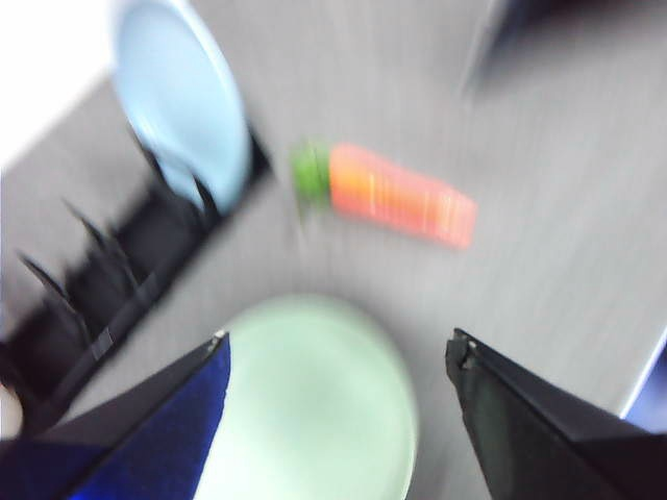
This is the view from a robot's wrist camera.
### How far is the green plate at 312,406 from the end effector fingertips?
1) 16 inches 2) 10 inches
2

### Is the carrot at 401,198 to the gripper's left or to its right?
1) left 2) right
2

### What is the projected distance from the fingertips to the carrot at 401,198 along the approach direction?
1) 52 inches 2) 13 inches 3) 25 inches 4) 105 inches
2

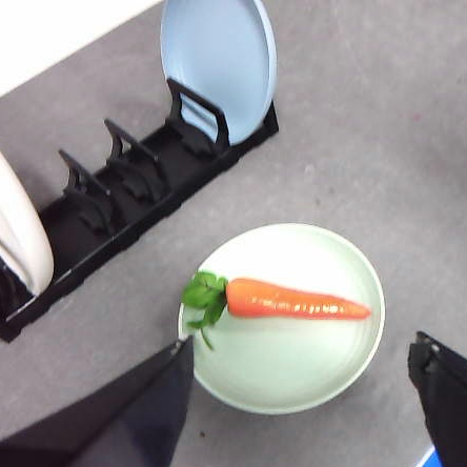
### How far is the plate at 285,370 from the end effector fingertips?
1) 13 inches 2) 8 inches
1

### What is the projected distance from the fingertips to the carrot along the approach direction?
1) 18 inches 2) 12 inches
2

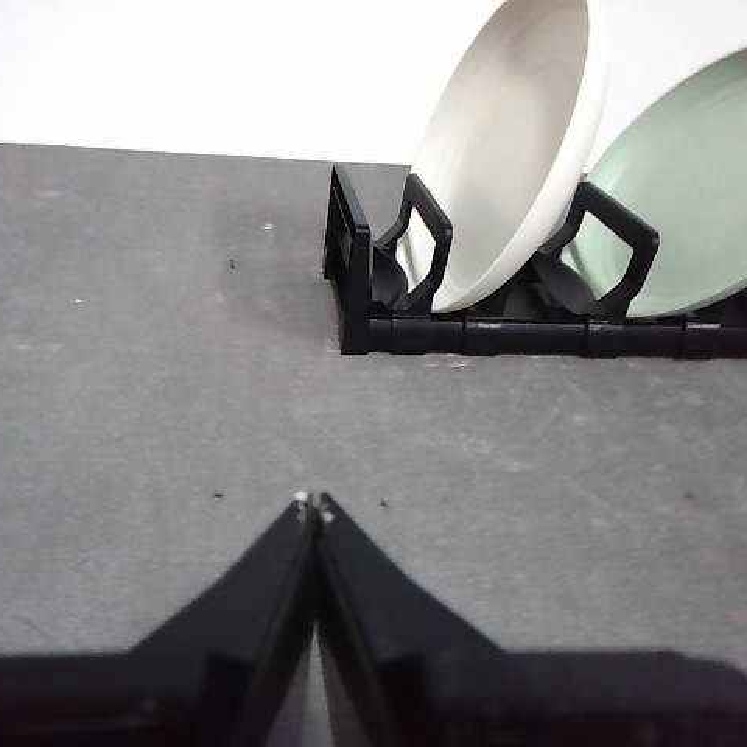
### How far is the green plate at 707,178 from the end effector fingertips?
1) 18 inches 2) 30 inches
1

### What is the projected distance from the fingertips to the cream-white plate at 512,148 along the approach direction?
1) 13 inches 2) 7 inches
1

